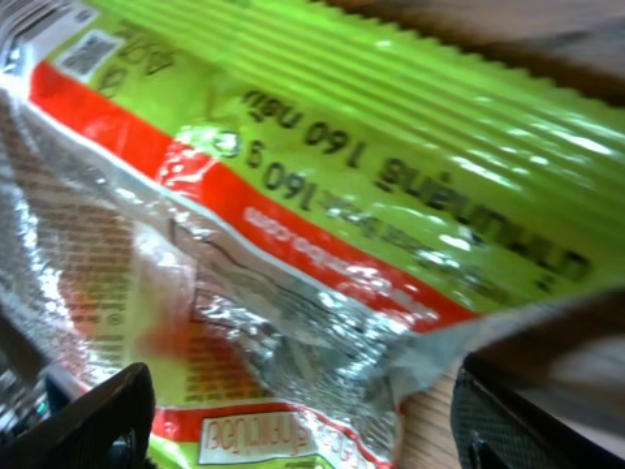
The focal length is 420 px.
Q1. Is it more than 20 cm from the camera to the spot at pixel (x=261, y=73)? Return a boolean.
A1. False

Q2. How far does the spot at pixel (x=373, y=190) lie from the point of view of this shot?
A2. 7.1 cm

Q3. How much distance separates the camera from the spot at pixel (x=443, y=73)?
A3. 6.6 cm

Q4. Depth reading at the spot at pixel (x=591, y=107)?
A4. 5.8 cm

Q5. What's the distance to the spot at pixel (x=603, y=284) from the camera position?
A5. 6.4 cm

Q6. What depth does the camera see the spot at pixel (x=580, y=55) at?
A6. 5.6 cm

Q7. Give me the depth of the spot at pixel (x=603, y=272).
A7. 6.3 cm

